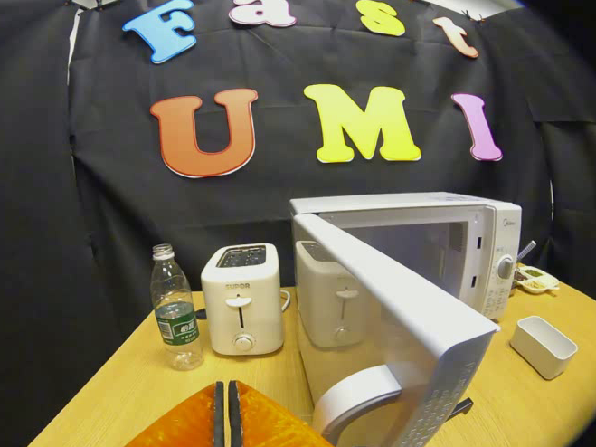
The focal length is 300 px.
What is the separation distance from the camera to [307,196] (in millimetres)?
798

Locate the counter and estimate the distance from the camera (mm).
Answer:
(163, 378), 325 mm

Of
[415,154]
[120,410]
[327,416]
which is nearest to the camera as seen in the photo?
[327,416]

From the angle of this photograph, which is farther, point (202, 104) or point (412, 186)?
point (412, 186)

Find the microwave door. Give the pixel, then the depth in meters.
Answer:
(408, 325), 0.098 meters

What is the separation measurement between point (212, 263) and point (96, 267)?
45.4 centimetres

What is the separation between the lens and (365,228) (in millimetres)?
415

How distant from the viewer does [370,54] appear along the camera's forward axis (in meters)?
0.809

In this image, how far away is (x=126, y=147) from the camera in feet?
2.202

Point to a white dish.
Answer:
(544,346)

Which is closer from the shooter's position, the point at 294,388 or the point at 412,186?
the point at 294,388

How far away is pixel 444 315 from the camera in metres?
0.096

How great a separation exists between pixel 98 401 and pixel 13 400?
1.525 ft

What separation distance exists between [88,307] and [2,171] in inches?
18.84

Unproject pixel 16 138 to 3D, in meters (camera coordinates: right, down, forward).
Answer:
(-0.659, -0.278, 0.429)

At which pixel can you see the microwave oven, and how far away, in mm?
[453,239], 470 mm

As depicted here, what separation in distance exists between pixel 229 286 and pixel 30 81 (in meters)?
0.834

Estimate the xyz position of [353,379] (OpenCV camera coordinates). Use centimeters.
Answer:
(2.9, 7.7, 11.1)

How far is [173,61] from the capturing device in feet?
2.284

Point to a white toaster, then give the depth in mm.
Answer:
(242, 299), 381 mm

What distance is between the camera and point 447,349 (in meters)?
0.076

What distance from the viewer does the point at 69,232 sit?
1.882 feet

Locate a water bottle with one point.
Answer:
(175, 307)
